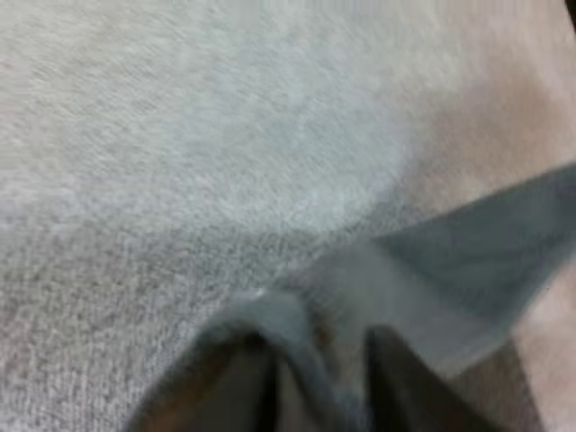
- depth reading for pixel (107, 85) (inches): 8.0
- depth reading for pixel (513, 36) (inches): 18.3
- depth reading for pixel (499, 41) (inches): 17.5
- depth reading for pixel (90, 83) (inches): 7.9
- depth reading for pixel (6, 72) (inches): 7.1
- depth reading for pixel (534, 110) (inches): 17.7
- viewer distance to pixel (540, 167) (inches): 17.3
